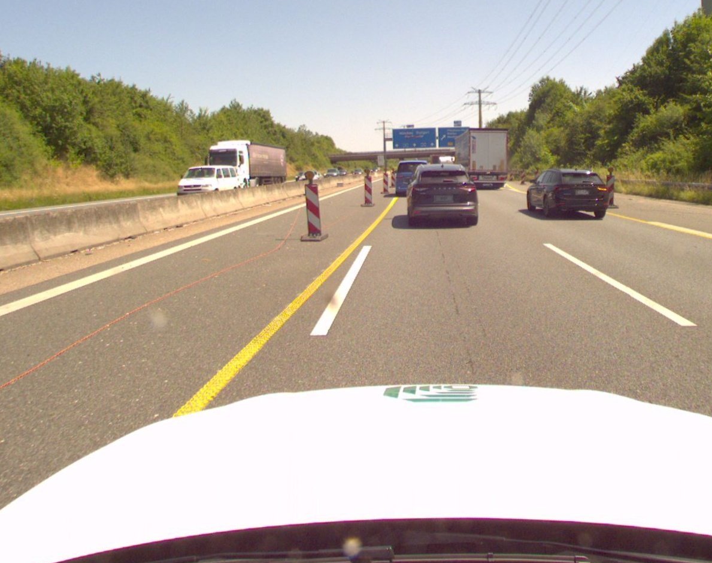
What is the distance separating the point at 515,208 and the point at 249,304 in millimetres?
15578

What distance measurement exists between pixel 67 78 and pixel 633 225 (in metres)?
56.7

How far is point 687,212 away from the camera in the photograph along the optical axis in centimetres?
1776

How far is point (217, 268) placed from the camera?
30.8 ft

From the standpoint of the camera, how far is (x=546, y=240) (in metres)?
11.5

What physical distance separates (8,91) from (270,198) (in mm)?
35769

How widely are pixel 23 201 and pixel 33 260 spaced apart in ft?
101

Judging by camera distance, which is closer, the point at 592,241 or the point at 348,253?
the point at 348,253

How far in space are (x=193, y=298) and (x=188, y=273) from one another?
1805 millimetres

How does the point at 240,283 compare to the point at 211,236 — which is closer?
the point at 240,283

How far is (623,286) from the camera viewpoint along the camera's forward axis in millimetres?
7095

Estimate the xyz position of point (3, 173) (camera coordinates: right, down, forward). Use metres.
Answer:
(-22.97, -7.30, 40.70)

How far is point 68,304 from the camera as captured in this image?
24.2 feet

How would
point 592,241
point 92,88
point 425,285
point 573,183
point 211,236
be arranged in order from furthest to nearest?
point 92,88 > point 573,183 > point 211,236 > point 592,241 > point 425,285

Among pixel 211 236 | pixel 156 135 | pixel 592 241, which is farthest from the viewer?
pixel 156 135

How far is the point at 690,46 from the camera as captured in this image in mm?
38195

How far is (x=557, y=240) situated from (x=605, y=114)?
4359cm

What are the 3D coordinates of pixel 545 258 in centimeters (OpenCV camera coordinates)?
(315, -37, 936)

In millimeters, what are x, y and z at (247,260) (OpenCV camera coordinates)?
(-1763, -402, 10130)

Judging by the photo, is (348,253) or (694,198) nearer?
(348,253)

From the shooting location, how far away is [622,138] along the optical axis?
137 ft

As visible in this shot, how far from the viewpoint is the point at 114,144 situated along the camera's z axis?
58.5 metres

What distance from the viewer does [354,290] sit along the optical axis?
7.50m
